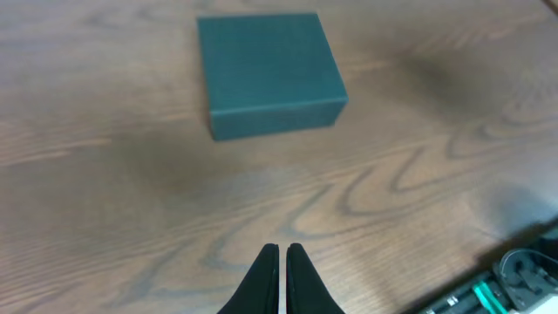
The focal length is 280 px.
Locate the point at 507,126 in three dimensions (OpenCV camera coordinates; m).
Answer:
(0.452, -0.062, 0.559)

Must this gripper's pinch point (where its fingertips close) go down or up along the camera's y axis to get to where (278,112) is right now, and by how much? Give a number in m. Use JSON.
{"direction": "up", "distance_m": 0.098}

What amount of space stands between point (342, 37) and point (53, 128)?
1.759 ft

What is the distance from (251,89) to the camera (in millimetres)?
399

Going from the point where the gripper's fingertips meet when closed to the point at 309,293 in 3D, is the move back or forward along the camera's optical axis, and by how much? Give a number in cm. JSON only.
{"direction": "back", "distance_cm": 3.4}

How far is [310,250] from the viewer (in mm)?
406

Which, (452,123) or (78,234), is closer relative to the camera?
(78,234)

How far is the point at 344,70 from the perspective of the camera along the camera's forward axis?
551mm

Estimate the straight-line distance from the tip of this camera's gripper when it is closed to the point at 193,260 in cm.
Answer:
32.3

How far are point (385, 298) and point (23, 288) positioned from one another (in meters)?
0.461

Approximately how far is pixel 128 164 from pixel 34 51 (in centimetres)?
26.5

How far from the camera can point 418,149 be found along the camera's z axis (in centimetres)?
50.4

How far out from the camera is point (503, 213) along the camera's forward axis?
47.9cm

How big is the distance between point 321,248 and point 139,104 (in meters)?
0.363

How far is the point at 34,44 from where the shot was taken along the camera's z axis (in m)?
0.469

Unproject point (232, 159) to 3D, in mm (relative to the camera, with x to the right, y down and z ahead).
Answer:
(-77, 2, 443)

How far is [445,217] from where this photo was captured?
460mm

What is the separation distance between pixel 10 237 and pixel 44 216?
0.041 m

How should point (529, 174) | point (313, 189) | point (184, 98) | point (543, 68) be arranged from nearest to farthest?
1. point (313, 189)
2. point (184, 98)
3. point (529, 174)
4. point (543, 68)

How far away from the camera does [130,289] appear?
1.157 ft

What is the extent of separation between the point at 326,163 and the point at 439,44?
1.360ft

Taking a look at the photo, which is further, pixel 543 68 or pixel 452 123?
pixel 543 68

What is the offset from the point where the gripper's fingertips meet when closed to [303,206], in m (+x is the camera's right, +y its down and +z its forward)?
(0.035, 0.040, 0.336)

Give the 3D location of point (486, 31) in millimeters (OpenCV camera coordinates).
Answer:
(493, -302, 672)

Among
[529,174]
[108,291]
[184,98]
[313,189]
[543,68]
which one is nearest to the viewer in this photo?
[108,291]

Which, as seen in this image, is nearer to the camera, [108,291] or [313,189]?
[108,291]

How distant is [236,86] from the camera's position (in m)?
0.397
